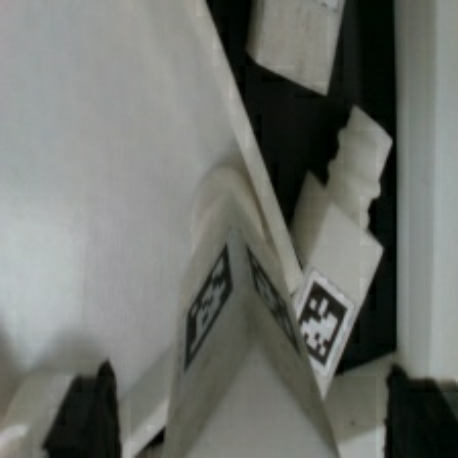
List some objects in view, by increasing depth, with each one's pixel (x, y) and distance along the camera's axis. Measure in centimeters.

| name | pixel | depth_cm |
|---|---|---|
| white rectangular block | [297, 39] | 12.5 |
| white ridged plastic part | [364, 148] | 14.6 |
| white block with marker | [340, 256] | 14.6 |
| white flat panel | [113, 115] | 15.0 |

